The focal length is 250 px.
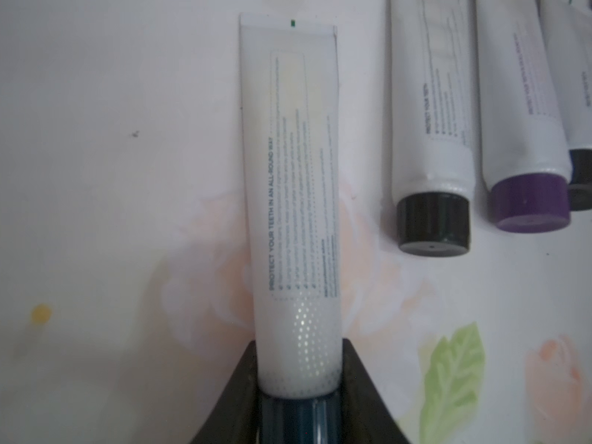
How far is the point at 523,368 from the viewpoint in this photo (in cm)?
11.5

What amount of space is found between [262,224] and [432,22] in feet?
0.402

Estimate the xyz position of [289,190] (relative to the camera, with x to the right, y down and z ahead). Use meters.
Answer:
(-0.003, -0.013, 0.106)

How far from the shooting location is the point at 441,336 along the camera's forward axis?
0.361 ft

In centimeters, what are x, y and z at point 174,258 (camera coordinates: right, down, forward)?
(-4.6, 1.3, 9.6)

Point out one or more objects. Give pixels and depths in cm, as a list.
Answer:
- toothpaste tube (292,192): 10.6 cm

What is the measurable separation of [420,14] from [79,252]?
17.5 cm

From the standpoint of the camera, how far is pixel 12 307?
8.7cm

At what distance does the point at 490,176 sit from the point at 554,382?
0.322ft

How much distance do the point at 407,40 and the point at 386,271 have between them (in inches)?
3.99

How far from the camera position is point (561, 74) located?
0.122 metres

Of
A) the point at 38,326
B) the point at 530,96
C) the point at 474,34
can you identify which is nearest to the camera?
the point at 38,326

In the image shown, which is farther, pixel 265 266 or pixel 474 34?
pixel 474 34

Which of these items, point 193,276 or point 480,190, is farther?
point 480,190

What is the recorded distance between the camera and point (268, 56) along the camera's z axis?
11.5 cm

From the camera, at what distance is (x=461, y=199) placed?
9.7 centimetres

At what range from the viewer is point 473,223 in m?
0.121

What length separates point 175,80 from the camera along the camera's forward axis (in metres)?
0.107
